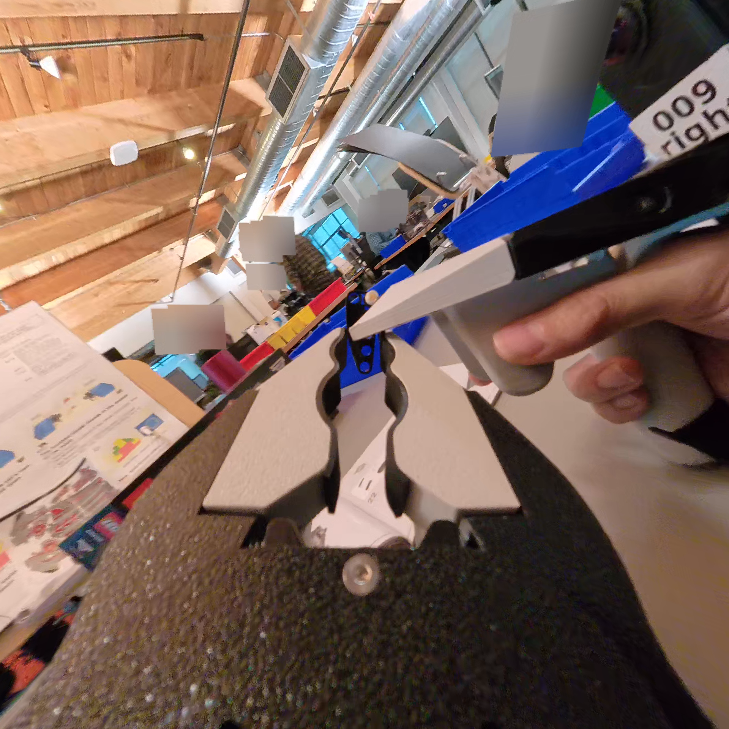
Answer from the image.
camera to point 684,350 distance pls
=> About 4.7 inches from the camera.
Checking: how far is point 398,63 from my camera right now?
=> I'd estimate 193.3 inches.
the depth at point 80,88?
=> Roughly 103.5 inches.
Where along the depth axis is point 574,245, counting from the camera?
=> Somewhere near 3.7 inches.
